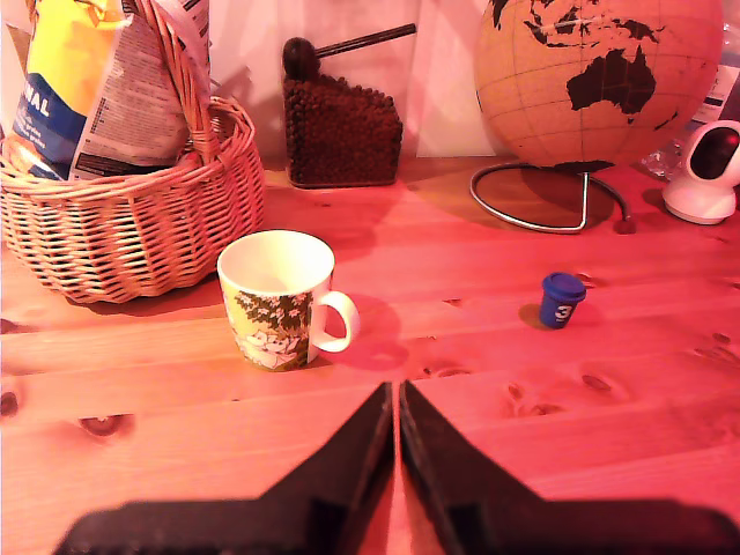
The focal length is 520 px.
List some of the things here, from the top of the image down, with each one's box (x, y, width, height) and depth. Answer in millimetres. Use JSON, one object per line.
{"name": "wicker basket", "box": [0, 0, 265, 303], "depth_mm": 388}
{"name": "globe", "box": [474, 0, 249, 172], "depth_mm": 482}
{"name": "clear plastic bag", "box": [641, 0, 99, 180], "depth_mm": 645}
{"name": "white security camera", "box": [663, 120, 77, 104], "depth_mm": 622}
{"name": "white patterned mug", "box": [217, 230, 143, 141], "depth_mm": 428}
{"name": "small blue cup", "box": [540, 273, 46, 55], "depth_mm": 436}

